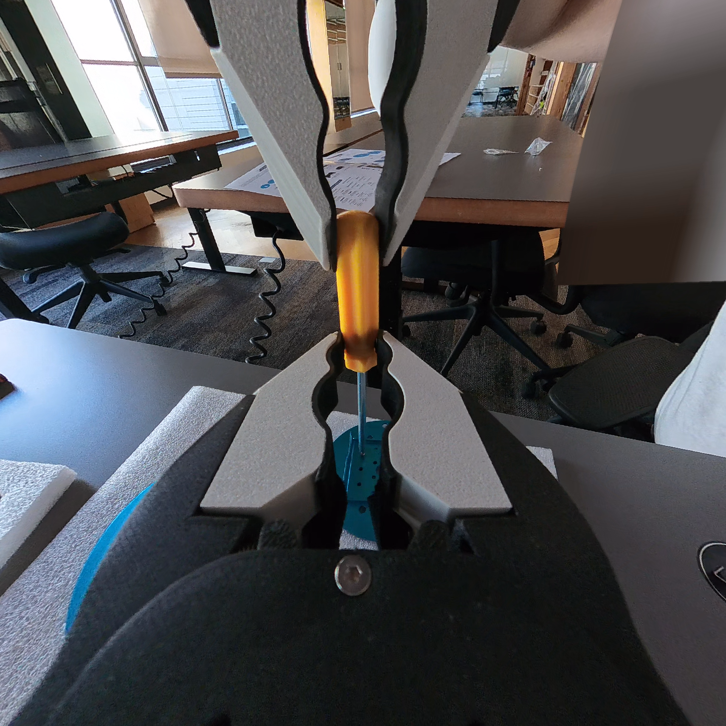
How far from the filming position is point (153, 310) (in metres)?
1.741

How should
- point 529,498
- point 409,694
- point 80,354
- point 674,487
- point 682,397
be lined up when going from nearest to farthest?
point 409,694
point 529,498
point 674,487
point 682,397
point 80,354

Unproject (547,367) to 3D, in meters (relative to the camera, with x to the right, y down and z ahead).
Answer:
(0.674, 0.016, 1.111)

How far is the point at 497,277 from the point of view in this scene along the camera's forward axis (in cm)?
86.9

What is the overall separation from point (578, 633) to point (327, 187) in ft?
0.373

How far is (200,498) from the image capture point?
66mm

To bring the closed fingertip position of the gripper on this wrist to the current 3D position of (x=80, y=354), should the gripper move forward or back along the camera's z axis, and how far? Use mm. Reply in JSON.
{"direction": "forward", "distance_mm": 163}

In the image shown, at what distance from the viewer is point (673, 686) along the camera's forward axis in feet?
0.404

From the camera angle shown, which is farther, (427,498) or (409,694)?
(427,498)

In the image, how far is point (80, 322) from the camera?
1.690 metres

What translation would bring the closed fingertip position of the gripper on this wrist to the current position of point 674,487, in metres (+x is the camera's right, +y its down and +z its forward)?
(0.185, 0.089, 0.028)

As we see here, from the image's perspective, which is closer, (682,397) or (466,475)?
(466,475)

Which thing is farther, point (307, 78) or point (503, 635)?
point (307, 78)

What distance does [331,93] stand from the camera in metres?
4.786

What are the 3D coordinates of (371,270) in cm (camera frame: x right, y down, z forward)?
(0.3, -3.5, 11.5)

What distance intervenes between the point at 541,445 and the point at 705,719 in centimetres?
12.2

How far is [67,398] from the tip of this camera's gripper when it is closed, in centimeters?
28.8

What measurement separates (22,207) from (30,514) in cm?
118.3

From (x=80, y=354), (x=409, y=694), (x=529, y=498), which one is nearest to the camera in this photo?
(x=409, y=694)

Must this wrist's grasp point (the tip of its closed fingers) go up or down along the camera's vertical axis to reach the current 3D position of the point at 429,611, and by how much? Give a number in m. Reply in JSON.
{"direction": "down", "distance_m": 0.052}

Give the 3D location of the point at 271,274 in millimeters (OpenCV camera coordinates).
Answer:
(-458, -445, 1529)

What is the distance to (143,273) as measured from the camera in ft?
5.968

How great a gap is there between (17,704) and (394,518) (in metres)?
0.178

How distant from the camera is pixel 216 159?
1489mm

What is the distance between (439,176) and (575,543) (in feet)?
1.938

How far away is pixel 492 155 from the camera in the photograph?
0.622 metres

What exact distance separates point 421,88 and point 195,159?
180.6cm
